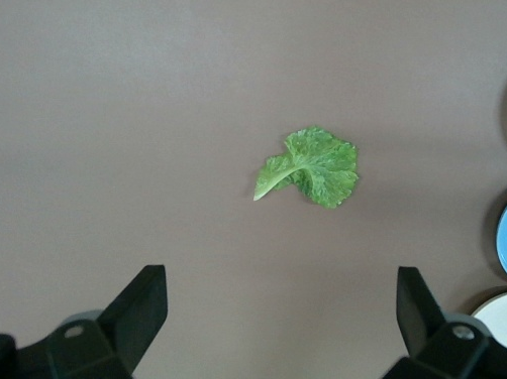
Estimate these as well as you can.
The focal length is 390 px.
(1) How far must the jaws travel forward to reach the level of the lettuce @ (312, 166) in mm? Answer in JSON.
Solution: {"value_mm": 442}
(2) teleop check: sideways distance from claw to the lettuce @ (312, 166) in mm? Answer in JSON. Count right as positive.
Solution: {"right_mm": 19}
